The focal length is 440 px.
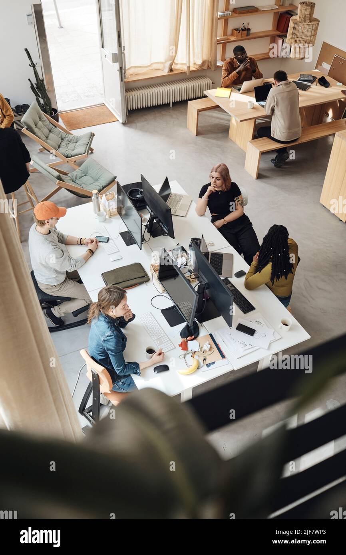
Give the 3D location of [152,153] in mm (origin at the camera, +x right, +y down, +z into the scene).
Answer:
(-301, -1855, 6613)

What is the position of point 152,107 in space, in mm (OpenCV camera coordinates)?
(-350, -2945, 7688)

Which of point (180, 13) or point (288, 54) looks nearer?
point (180, 13)

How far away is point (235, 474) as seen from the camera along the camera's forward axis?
0.39 metres

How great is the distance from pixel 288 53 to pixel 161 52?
2.44 meters

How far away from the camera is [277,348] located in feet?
10.6

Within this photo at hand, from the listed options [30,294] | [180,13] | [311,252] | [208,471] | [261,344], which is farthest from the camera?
[180,13]

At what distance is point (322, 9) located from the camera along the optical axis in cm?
725

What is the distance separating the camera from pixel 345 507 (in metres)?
0.39

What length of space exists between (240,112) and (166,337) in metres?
4.10

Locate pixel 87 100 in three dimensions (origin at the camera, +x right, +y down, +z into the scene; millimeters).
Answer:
(-1524, -3151, 7891)

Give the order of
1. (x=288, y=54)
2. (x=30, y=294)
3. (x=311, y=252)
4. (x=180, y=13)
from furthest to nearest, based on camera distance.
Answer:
(x=288, y=54) > (x=180, y=13) > (x=311, y=252) > (x=30, y=294)

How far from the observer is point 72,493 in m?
0.34

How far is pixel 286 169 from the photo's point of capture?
6.41 metres

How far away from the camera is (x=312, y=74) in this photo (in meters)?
7.10

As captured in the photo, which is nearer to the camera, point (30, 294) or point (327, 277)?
point (30, 294)

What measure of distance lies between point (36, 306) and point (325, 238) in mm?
5193

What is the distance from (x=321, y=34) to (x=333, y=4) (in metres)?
0.47

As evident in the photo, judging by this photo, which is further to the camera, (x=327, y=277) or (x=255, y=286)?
(x=327, y=277)

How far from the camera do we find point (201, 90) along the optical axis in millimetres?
7773

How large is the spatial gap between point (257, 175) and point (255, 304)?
3.20 m

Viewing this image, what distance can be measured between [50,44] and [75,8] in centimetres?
226

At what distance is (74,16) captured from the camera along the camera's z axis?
10914 millimetres
